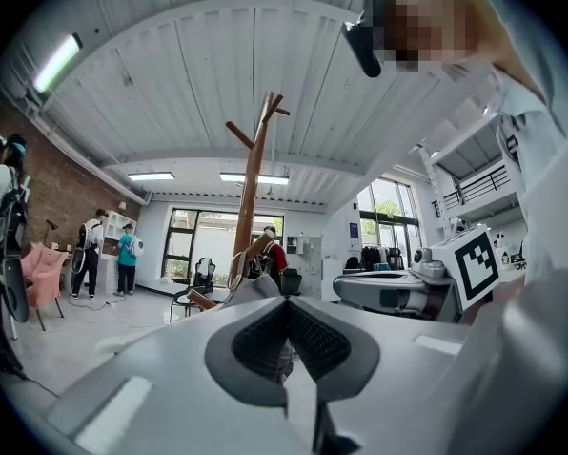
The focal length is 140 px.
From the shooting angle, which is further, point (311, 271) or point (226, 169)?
point (311, 271)

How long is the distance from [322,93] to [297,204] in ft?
9.35

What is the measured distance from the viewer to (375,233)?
3.83 meters

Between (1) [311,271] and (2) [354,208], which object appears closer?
(1) [311,271]

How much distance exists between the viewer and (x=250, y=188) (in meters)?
0.30

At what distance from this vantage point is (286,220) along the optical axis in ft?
12.46

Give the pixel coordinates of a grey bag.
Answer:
(256, 288)

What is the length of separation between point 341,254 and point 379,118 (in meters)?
3.18

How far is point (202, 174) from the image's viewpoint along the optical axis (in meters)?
2.79

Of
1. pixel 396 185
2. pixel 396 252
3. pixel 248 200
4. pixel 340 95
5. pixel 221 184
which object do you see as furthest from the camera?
pixel 396 185

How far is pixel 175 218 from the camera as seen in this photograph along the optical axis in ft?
12.33

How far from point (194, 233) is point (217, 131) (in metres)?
3.04

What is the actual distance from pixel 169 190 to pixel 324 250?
4683 mm

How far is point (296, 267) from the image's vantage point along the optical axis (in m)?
3.46

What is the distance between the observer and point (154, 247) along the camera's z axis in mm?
3300

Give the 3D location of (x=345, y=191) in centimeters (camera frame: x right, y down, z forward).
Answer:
(140.1, -82.7, 307.3)

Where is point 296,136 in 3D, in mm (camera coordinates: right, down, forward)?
(185, -1315, 1872)

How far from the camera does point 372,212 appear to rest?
13.017 feet
